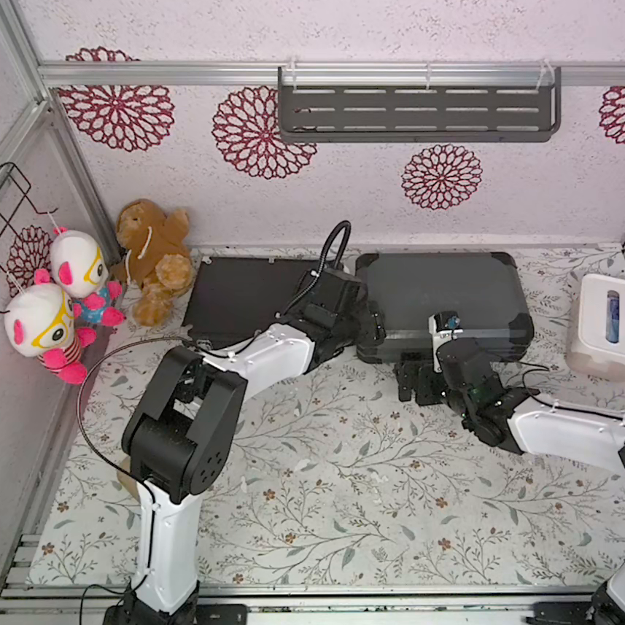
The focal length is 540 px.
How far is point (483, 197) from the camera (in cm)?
119.5
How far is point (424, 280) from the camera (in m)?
1.058
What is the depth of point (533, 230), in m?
1.266
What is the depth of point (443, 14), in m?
0.888
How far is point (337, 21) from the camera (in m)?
0.898
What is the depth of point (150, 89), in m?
0.990
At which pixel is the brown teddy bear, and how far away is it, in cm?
(157, 266), 100.6 cm
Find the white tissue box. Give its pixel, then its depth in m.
(612, 335), 1.002 m
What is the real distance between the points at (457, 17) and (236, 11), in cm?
36.2
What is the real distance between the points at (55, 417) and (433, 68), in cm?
94.0
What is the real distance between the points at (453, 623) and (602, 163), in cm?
89.9
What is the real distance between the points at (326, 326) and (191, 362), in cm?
25.9
